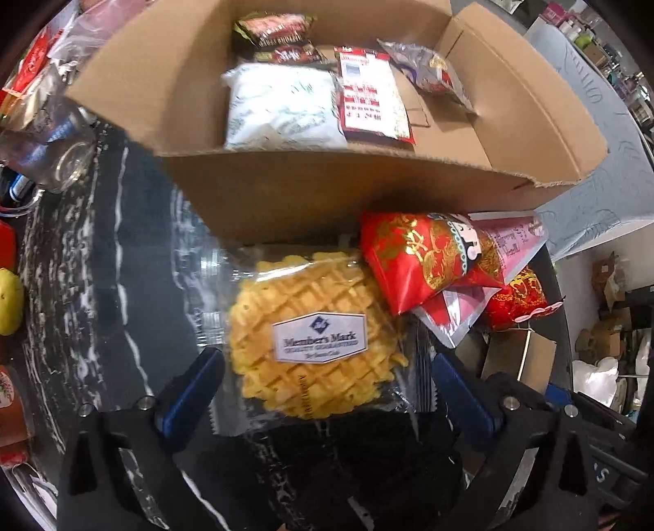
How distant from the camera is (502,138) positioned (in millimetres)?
156

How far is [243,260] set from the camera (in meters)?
0.12

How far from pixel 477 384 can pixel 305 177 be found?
9.1 centimetres

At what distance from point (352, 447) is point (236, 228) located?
0.14 m

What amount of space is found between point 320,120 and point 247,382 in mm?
136

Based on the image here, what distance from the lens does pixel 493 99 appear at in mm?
147

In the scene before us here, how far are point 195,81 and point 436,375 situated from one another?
172 millimetres

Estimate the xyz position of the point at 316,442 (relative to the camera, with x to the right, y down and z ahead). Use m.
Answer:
(-0.005, 0.096, 0.122)

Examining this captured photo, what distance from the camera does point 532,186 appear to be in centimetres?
8.4

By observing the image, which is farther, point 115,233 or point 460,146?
point 460,146

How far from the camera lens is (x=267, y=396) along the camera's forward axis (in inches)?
4.19

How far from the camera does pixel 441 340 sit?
99mm

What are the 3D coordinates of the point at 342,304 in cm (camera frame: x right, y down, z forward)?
(0.7, 1.2, 11.0)

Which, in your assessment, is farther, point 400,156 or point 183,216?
point 183,216

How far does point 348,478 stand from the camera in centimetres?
11.9

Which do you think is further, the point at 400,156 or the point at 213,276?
the point at 213,276

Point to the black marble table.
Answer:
(102, 286)

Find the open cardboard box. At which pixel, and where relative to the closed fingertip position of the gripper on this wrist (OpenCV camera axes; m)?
(327, 196), offset (0.001, -0.064, -0.041)

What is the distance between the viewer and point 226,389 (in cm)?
12.1

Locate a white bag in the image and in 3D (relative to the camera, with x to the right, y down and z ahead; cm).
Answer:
(282, 106), at (-2.2, -8.8, 10.7)
